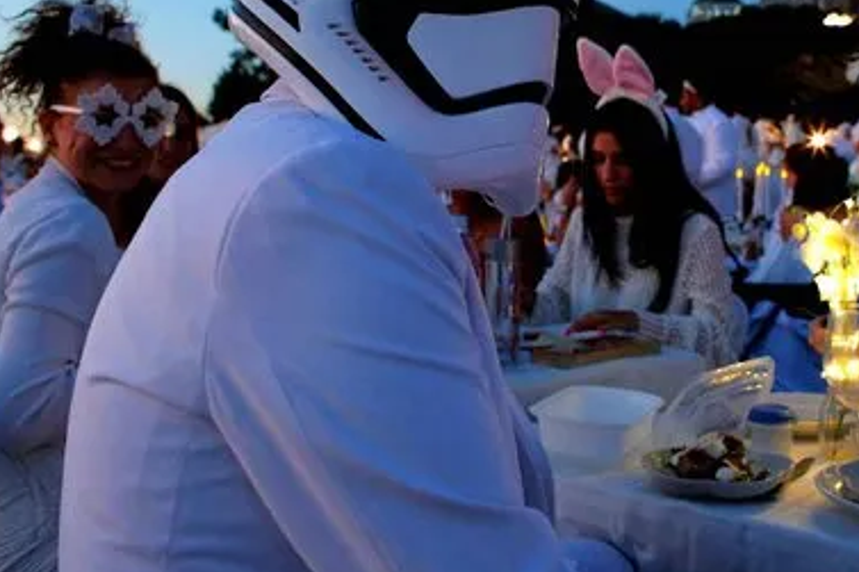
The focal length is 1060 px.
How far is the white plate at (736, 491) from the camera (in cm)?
207.4
